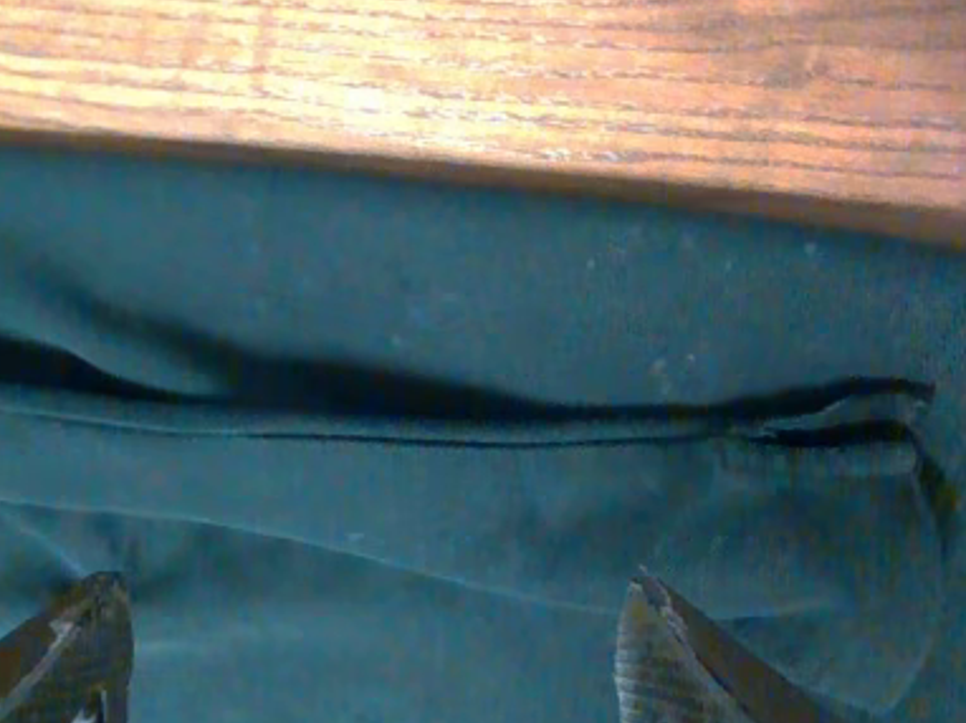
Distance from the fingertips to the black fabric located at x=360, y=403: 6.0 inches.
